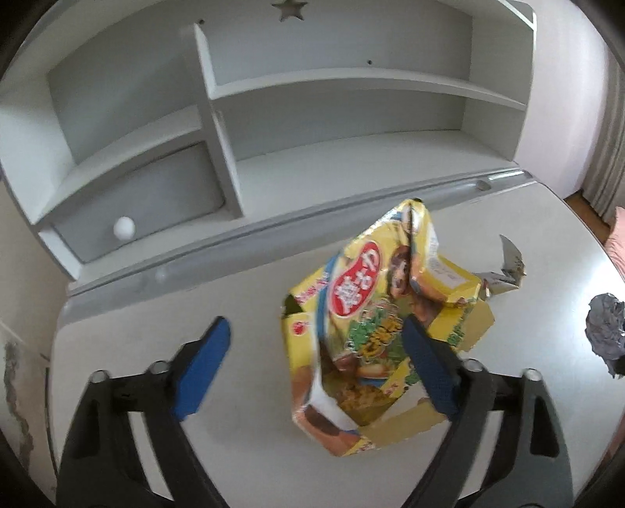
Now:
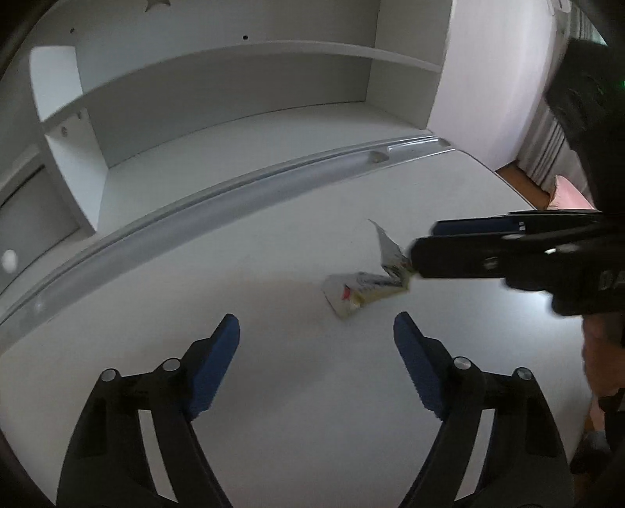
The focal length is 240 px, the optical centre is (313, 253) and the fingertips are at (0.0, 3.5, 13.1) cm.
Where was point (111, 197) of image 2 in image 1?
[252, 188]
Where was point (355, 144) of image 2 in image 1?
[463, 172]
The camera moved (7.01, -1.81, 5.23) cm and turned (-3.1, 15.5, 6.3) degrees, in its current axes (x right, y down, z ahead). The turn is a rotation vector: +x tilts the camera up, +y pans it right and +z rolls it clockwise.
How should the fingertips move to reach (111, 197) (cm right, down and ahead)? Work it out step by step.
Match in image 1: (252, 188)
Lens distortion: too large to triangulate
Depth by eye ≈ 19.1 cm
Right of the camera ≈ -22.5 cm
Down from the camera ≈ -6.3 cm
Offset = (right, down, depth) − fingertips = (-22.5, -6.3, 19.1) − (0.0, 3.5, 13.1) = (-22.5, -9.8, 6.0) cm
Between the fingers? no
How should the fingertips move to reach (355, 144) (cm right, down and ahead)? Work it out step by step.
Match in image 1: (463, 172)
Lens distortion: too large to triangulate
Depth by eye ≈ 27.6 cm
Right of the camera ≈ 5.3 cm
Down from the camera ≈ -13.7 cm
Offset = (right, down, depth) − fingertips = (5.3, -13.7, 27.6) − (0.0, 3.5, 13.1) = (5.3, -17.2, 14.5) cm
Between the fingers? no
